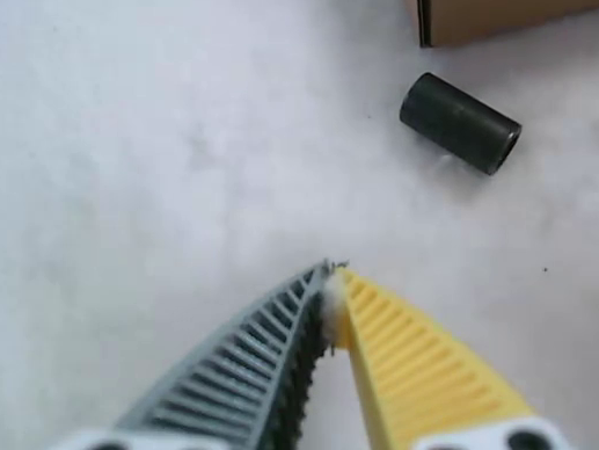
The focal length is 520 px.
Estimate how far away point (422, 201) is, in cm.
17.2
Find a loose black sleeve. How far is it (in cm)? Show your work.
Pixel: (460, 123)
Endpoints: (406, 94), (509, 152)
Span in the image = sqrt((509 - 406)**2 + (152 - 94)**2) = 118 px
Actual span ~ 3.8 cm
Depth = focal length * actual span / span in the image = 520 * 3.8 / 118 = 16.7 cm
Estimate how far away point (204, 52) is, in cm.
21.1
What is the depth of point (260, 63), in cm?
20.5
